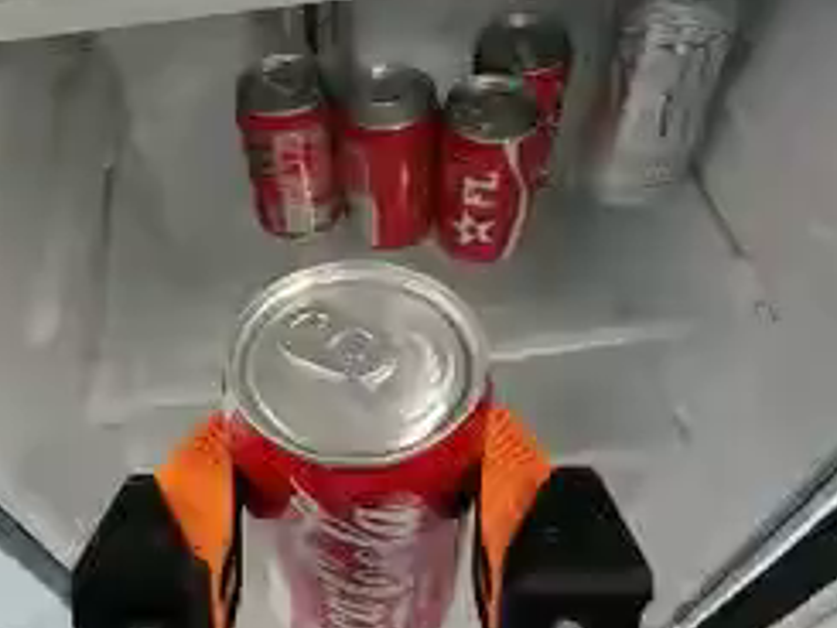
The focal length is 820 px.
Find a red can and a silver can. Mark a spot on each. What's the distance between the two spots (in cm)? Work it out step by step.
Red can: pixel (285, 117), depth ≈ 44.5 cm
Silver can: pixel (664, 69), depth ≈ 43.4 cm
Offset in the image plane ≈ 20.4 cm
Depth offset = 44.5 - 43.4 = 1.1 cm
Straight-line distance = sqrt(offset in the image plane^2 + depth offset^2) = sqrt(20.4^2 + 1.1^2) = 20.4 cm
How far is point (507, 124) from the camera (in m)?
0.431
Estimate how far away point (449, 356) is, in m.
0.154
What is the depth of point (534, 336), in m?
0.472
